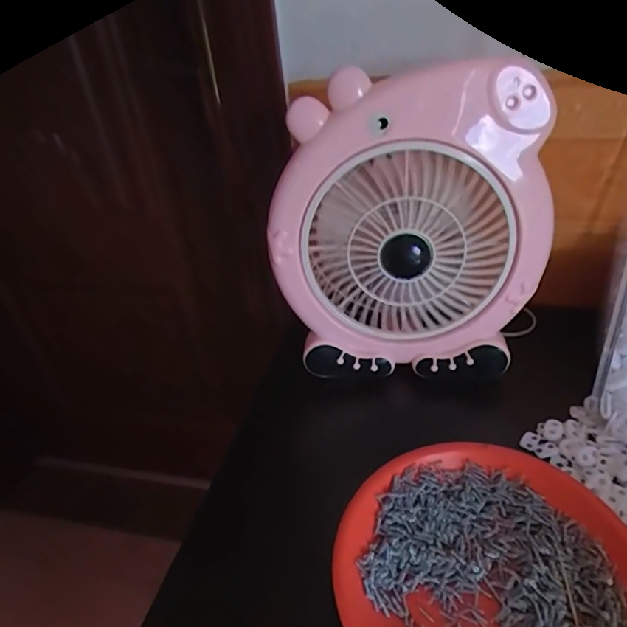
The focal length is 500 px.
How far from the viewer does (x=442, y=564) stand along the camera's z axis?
341 millimetres

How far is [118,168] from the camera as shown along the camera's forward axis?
828mm

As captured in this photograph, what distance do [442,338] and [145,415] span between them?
1104 mm

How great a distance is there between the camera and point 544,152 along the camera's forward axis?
0.476m

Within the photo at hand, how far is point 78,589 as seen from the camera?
1243 mm

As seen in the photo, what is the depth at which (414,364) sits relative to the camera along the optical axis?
0.491 m

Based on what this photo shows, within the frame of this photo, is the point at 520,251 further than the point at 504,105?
Yes

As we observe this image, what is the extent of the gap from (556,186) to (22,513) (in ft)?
4.741

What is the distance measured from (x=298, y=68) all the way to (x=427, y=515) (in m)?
0.438

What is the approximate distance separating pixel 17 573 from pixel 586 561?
1.370 m

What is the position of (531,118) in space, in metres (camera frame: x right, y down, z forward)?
(0.166, -0.149, 0.380)

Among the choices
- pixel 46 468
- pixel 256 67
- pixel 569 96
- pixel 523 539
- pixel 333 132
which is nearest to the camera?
pixel 523 539

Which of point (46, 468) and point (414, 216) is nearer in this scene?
point (414, 216)

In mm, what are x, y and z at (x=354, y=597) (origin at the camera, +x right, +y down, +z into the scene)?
(26, 182, 319)

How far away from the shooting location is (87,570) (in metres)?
1.247

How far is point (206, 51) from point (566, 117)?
13.86 inches

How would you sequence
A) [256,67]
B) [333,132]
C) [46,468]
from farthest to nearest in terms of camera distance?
1. [46,468]
2. [256,67]
3. [333,132]

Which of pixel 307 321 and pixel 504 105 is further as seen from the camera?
pixel 307 321

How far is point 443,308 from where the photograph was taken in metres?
0.468

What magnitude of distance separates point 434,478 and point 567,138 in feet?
1.102

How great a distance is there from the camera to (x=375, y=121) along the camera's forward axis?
1.281 ft

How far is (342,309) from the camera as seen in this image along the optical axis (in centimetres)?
48.9

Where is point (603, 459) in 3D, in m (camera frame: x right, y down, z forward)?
(0.231, 0.117, 0.396)
